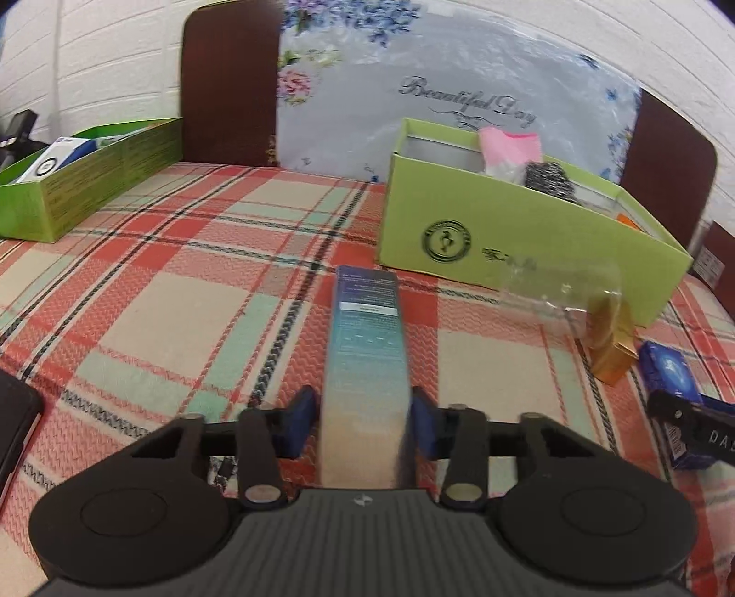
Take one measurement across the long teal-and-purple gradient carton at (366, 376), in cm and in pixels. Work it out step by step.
Physical size ≈ 3.7 cm
Opposite edges: (324, 376), (409, 378)
Size in pixels = √((409 - 324)² + (378 - 376)²) = 85 px
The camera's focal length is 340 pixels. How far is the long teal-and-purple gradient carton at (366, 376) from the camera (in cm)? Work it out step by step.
Depth = focal length · physical size / size in pixels = 340 · 3.7 / 85 = 14.8 cm
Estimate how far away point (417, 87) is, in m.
0.346
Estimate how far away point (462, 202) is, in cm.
21.2
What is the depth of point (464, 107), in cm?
35.2
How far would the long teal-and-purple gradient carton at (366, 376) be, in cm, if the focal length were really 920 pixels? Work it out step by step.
Depth = focal length · physical size / size in pixels = 920 · 3.7 / 85 = 40.0 cm
